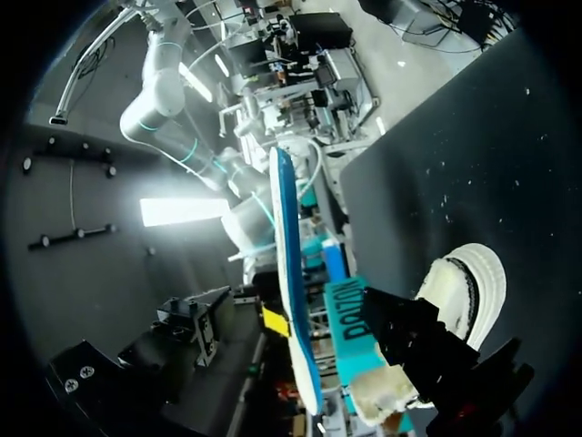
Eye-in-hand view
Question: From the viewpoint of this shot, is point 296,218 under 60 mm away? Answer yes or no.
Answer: No

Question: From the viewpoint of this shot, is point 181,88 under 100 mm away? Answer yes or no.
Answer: No

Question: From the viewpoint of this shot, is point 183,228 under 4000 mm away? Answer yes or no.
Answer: Yes

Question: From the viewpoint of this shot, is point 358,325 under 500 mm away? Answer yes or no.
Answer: Yes

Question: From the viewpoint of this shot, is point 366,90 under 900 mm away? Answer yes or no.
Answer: No

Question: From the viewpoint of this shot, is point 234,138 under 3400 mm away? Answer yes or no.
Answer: No

